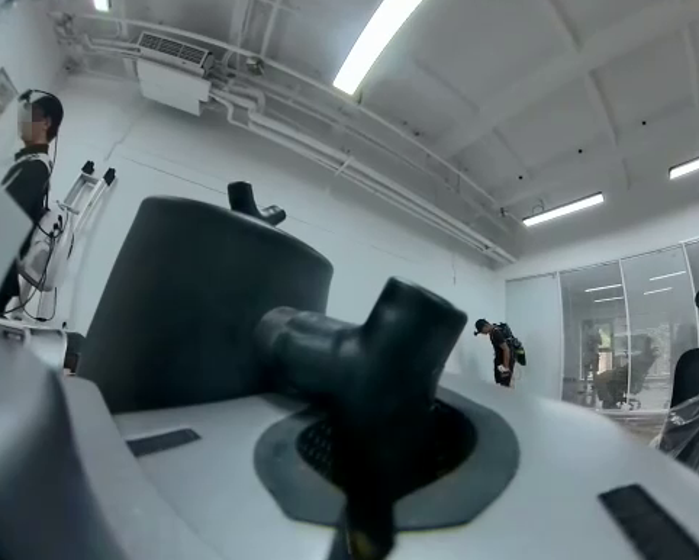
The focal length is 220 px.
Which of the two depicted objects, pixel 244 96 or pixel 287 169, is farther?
pixel 287 169

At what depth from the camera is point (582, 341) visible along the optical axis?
2386mm

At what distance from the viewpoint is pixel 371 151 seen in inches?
119.90

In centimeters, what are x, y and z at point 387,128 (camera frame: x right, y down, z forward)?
(48.9, -219.3, 269.8)

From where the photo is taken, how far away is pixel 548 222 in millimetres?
3190

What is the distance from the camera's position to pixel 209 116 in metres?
2.353

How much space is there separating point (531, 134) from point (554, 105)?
22.64 inches

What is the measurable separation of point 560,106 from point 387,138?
2.512 m

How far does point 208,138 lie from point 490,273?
5.548 metres

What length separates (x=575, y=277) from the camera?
2651 millimetres

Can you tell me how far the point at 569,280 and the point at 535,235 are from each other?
1.198 meters

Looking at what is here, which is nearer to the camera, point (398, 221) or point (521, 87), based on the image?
point (521, 87)

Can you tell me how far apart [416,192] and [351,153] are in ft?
4.038

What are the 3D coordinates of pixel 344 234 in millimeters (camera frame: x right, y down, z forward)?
(-78, -624, 2967)

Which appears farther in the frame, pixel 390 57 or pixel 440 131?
pixel 440 131

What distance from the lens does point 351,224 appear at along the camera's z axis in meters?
3.034

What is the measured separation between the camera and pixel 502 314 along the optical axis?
407.6 cm

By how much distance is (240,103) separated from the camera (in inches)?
75.26

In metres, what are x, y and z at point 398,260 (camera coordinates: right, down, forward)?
(0.732, -0.295, 3.242)

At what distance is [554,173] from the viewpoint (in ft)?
7.836

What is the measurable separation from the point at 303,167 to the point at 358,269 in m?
1.627
